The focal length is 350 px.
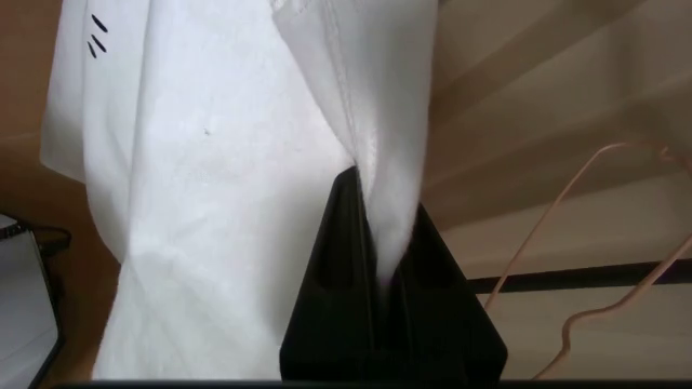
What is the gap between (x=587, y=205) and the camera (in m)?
0.55

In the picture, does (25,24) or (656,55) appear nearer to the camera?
(656,55)

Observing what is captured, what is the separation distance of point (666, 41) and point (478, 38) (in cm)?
25.5

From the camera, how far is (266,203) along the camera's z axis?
17.1 centimetres

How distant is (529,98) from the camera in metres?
0.57

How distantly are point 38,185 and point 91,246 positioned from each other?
7.67 inches

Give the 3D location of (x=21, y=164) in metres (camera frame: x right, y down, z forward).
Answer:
(-0.780, -0.074, 0.826)

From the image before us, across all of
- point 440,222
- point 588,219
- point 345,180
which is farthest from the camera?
point 440,222

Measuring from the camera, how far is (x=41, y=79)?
0.91 m

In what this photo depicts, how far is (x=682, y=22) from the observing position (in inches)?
16.00

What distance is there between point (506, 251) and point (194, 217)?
0.66 m

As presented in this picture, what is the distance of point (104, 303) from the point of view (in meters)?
0.91

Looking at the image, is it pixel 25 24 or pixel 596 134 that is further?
pixel 25 24

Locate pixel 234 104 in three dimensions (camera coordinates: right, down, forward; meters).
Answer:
(-0.055, -0.046, 0.174)

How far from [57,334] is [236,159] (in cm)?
79.6

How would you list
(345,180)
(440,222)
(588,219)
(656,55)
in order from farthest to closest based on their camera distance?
(440,222), (588,219), (656,55), (345,180)

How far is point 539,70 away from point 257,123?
1.740 ft

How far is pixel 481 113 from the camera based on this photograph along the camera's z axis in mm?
640

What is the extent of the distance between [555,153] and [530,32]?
0.20m

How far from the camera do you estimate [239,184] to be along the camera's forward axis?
179 mm

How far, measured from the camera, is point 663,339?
0.52 meters

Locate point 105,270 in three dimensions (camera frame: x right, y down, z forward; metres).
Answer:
(-0.648, 0.204, 0.933)

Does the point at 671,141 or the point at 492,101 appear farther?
the point at 492,101
